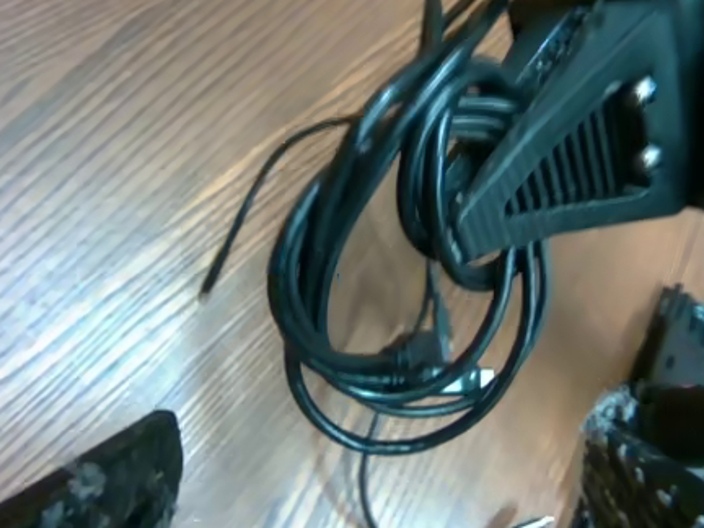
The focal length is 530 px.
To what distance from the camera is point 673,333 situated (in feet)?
1.549

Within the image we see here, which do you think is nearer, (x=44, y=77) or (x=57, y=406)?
(x=57, y=406)

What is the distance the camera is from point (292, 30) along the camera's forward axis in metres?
0.419

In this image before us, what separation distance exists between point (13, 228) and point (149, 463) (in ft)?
0.906

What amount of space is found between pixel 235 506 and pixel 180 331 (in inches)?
4.21

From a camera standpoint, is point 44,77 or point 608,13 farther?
point 44,77

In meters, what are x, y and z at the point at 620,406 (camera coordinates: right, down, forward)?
(0.234, 0.125, 0.447)

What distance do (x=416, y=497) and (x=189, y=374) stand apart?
0.562ft

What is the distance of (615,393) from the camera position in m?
0.451

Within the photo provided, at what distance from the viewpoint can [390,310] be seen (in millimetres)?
387

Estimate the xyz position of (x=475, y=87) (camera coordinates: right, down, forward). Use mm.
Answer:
(33, -47, 137)

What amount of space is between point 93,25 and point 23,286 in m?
0.178

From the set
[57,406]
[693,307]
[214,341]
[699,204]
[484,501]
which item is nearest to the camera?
[699,204]

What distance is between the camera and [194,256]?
0.343 m

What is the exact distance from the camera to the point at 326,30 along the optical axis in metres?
0.432

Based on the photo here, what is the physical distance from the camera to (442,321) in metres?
0.391

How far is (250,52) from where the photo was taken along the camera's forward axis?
39.9 cm

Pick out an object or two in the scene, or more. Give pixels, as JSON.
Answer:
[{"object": "coiled cables", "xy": [362, 129]}]
